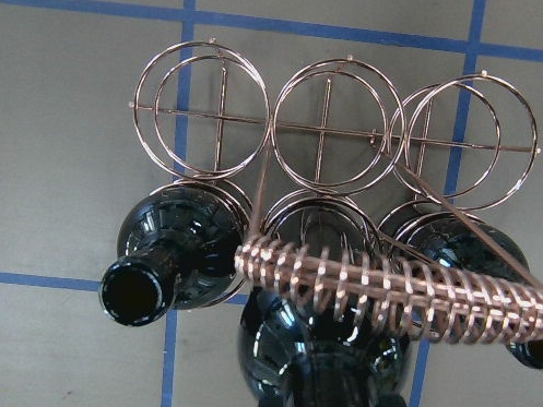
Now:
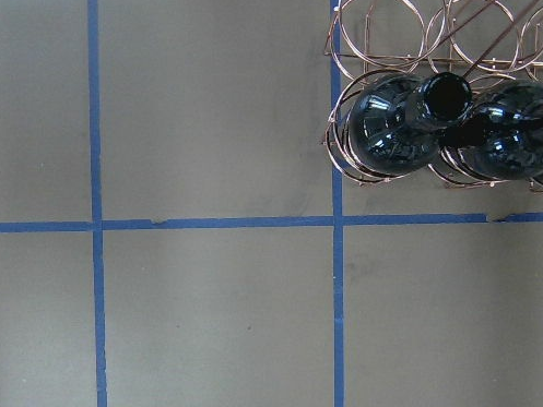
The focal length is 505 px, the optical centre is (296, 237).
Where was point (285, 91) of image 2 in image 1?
[121, 140]
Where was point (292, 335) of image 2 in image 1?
[115, 405]
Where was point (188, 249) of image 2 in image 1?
[2, 305]
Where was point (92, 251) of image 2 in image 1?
out of view
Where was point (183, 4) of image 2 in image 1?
[1, 21]
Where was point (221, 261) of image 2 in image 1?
[39, 321]
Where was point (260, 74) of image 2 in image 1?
[92, 117]
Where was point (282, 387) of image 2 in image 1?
out of view
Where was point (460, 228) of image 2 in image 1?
hidden
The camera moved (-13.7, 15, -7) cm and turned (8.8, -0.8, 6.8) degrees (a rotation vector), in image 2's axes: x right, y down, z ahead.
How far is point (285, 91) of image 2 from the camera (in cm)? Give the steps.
Same point in image 1: (121, 140)
Lens distortion: small
Corrected for the turn = (121, 140) rotated by (-8.8, 0.8, -6.8) degrees = (126, 239)
Parallax in x = 126 − 285 = -159 px
Pixels from centre = 126 − 296 = -170 px
Depth = (focal length × move right − pixels from centre × move ahead) / parallax = (505 × (-13.7) − (-170) × (-7)) / (-159) = (-6918.5 − 1190) / (-159) = -8108.5 / (-159) = 51.0 cm
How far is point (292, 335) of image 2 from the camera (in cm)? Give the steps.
Same point in image 1: (115, 405)
Lens distortion: small
Corrected for the turn = (115, 405) rotated by (-8.8, 0.8, -6.8) degrees = (138, 517)
Parallax in y = 517 − 335 = 182 px
Pixels from centre = 517 − 237 = 280 px
Depth = (focal length × move down − pixels from centre × move ahead) / parallax = (505 × 15 − 280 × (-7)) / 182 = (7575 − (-1960)) / 182 = 9535 / 182 = 52.4 cm
